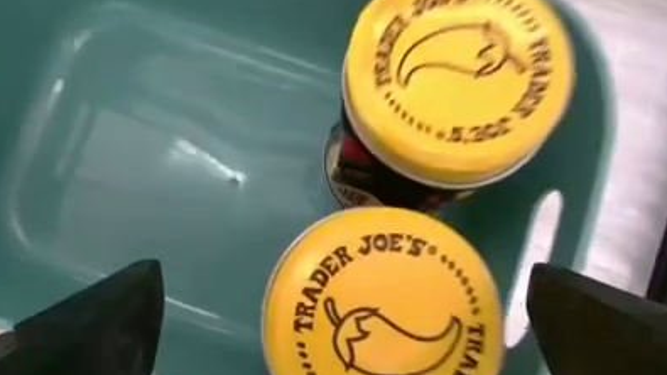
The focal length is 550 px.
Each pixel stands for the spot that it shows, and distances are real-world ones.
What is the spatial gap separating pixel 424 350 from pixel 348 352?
0.015 m

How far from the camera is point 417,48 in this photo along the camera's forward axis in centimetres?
12.3

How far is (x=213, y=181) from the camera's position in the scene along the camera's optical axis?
22.0 centimetres

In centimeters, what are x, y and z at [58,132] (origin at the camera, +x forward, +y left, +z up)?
(21.7, 11.4, 2.3)

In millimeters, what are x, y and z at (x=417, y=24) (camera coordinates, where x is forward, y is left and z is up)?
(124, -19, 36)

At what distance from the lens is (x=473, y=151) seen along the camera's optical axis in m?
0.116

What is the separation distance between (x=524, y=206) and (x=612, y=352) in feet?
0.306

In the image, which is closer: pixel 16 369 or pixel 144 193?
pixel 16 369

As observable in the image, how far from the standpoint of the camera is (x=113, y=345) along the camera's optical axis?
8.1cm

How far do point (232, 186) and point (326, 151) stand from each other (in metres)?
0.041

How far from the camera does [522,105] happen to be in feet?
0.386

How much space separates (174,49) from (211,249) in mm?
85

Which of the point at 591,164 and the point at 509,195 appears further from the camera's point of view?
the point at 509,195

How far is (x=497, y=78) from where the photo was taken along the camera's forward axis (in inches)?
4.70

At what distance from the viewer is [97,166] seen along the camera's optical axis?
217mm

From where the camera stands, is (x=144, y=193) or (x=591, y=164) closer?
(x=591, y=164)

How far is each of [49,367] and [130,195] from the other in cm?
16.1

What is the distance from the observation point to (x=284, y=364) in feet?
0.349

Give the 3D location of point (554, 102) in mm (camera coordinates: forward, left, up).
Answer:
(117, -46, 18)

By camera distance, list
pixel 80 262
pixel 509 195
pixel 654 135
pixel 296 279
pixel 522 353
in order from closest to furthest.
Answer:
pixel 296 279
pixel 522 353
pixel 509 195
pixel 80 262
pixel 654 135

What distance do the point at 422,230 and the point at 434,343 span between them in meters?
0.022

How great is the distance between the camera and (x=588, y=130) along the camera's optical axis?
0.154 meters

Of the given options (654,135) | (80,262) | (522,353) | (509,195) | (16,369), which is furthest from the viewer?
(654,135)
